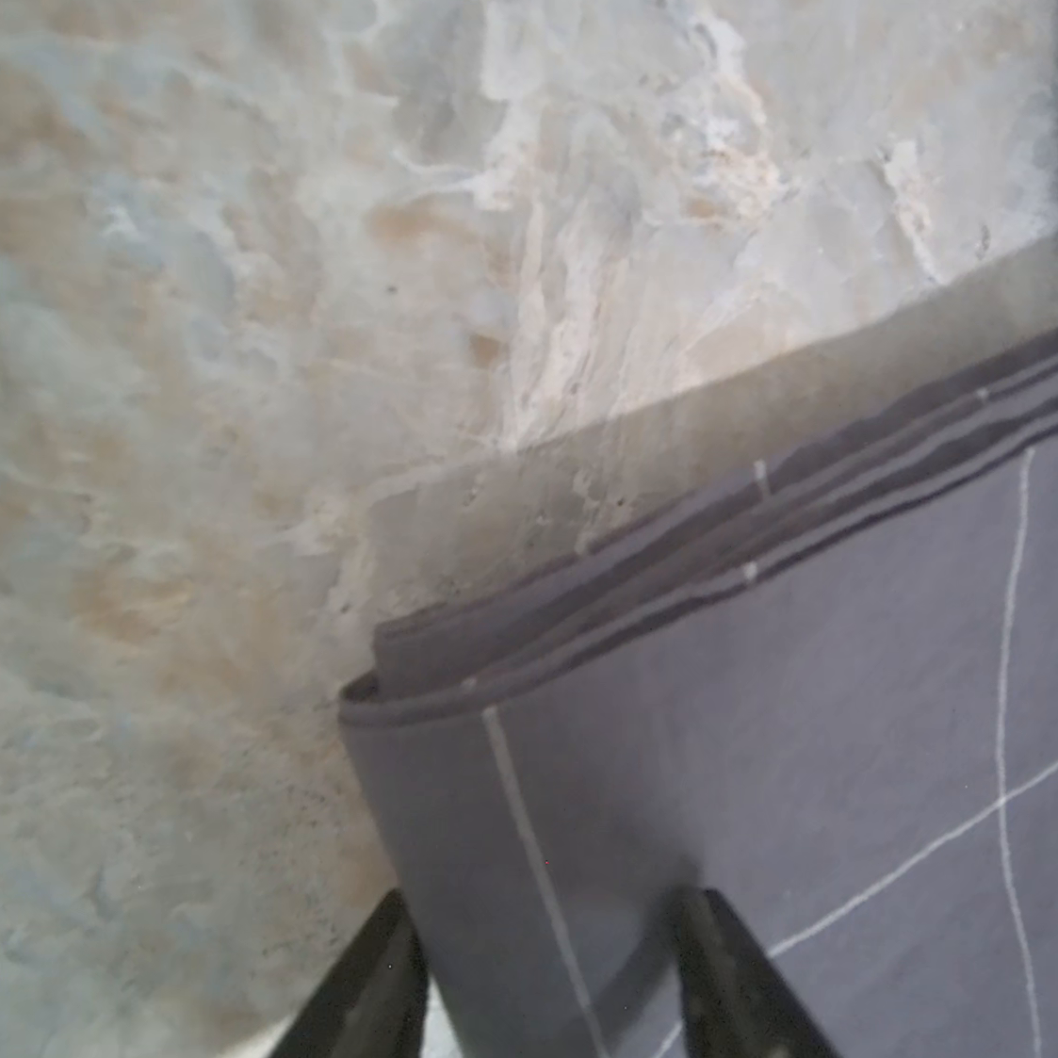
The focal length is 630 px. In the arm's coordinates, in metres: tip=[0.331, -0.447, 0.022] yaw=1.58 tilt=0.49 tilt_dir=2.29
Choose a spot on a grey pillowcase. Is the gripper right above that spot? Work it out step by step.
Grey pillowcase: pixel (887, 695)
Spot straight below the gripper: (568, 895)
Gap right in the picture ≈ 0.058 m
Gap up in the picture ≈ 0.022 m
Picture right, in the arm's axes = (cos(yaw), sin(yaw)) = (cos(1.58), sin(1.58)) = (-0.009, 1.000)
Picture up, in the arm's axes = (-sin(yaw), cos(yaw)) = (-1.000, -0.009)
Move = gap right × picture right + gap up × picture up = 0.058 × (-0.009, 1.000) + 0.022 × (-1.000, -0.009) = (-0.023, 0.058) m
Target = tip + move = (0.331, -0.447) + (-0.023, 0.058) = (0.308, -0.389) m
Length of the move = √((-0.023)² + 0.058²) = 0.062 m
Lined up (within 0.02 m)? 0.062 ≥ 0.02, so no
